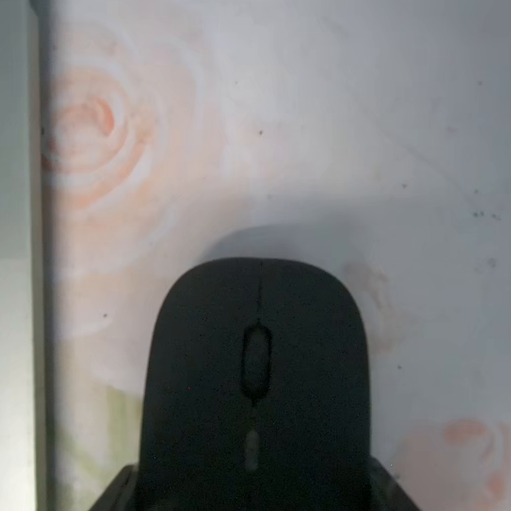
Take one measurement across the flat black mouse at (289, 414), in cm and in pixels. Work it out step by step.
Physical span ≈ 5.1 cm
Edges: (143, 414), (369, 414)
Span in pixels = 369 - 143 = 226 px
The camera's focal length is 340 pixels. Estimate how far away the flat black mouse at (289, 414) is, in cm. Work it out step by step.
Distance = focal length · physical span / span in pixels = 340 · 5.1 / 226 = 7.7 cm
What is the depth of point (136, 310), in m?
0.102
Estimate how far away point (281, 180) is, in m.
0.101
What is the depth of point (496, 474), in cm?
10.3
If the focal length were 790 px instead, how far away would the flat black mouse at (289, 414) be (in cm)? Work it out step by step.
Distance = focal length · physical span / span in pixels = 790 · 5.1 / 226 = 17.8 cm
